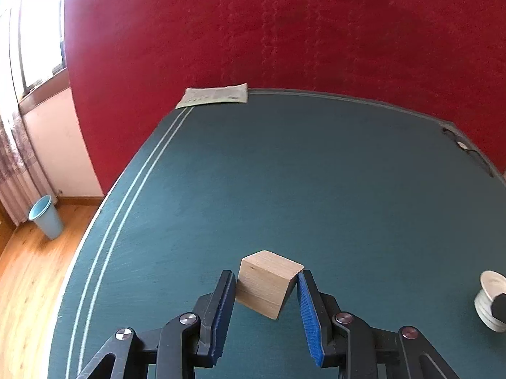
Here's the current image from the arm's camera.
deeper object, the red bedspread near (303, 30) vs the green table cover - The red bedspread.
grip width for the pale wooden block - 3.0 cm.
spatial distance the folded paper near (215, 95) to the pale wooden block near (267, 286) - 42.7 cm.
